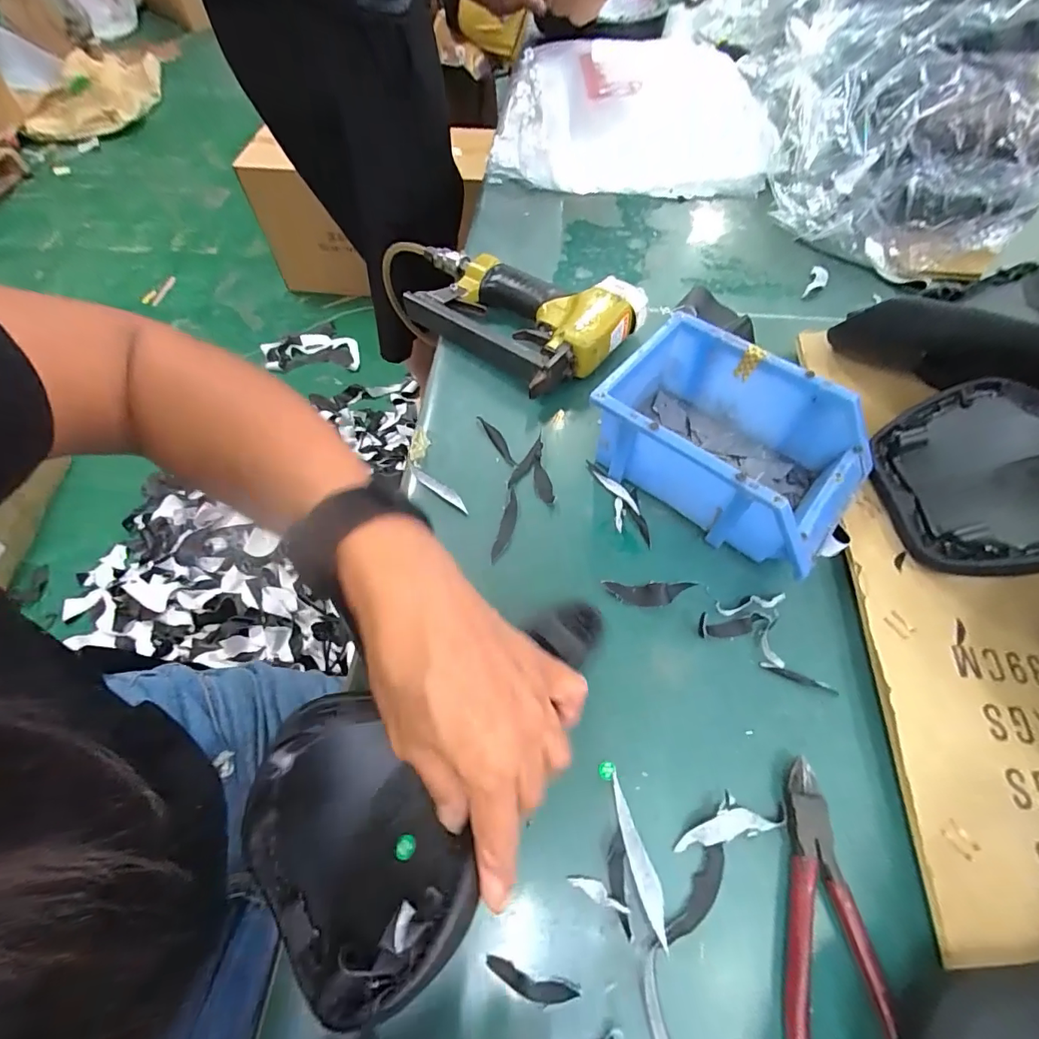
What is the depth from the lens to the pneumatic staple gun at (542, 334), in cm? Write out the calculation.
Opposite edges: (383, 274), (644, 322)
Real size across the line of sight: about 25.9 cm
Size in pixels = sqrt((644 - 383)^2 + (322 - 274)^2) = 265 px
Focal length: about 490 px
Distance = focal length * real size / size in pixels = 490 * 25.9 / 265 = 47.9 cm
